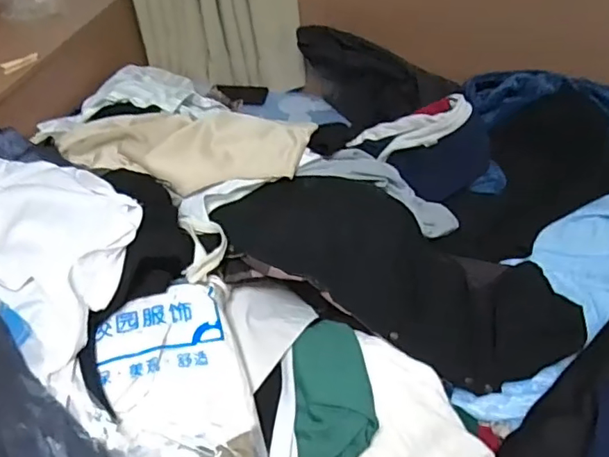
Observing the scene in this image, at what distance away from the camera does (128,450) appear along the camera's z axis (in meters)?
0.619

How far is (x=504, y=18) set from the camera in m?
2.018

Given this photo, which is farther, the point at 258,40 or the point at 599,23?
the point at 599,23

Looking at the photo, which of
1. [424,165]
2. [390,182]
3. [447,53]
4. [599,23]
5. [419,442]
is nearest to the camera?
[419,442]

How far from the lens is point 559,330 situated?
850 millimetres

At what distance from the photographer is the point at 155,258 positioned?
724mm

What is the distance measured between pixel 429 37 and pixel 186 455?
1.954 metres

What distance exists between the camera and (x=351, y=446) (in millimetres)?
678

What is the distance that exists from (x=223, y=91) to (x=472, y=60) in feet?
3.797

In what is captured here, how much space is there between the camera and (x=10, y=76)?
111.4cm

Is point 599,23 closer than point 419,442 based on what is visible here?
No

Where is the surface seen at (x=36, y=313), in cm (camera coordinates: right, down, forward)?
(-35.3, 11.2, 69.4)

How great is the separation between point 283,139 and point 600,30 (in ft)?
4.654

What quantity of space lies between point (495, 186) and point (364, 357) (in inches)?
21.37

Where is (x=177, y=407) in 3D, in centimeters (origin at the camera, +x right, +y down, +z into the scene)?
(-15.7, 22.0, 65.7)

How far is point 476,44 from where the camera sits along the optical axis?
2105mm

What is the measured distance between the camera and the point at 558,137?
1.158 m

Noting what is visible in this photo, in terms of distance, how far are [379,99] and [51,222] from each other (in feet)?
2.581

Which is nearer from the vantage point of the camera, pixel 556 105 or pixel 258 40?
pixel 556 105

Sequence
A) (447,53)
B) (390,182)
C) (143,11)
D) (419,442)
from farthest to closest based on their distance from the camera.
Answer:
(447,53) → (143,11) → (390,182) → (419,442)

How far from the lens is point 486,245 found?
1.046 metres

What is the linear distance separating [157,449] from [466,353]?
0.470 meters

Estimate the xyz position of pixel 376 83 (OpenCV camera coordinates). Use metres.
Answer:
(0.165, -0.333, 1.250)
